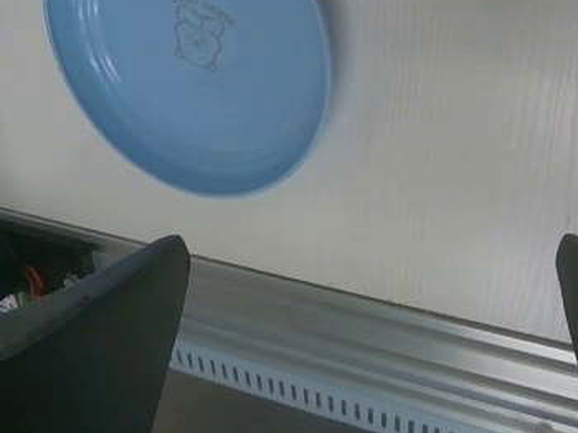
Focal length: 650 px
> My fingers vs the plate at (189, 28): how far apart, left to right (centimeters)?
11.1 to the left
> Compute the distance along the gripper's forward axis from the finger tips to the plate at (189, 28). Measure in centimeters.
23.7
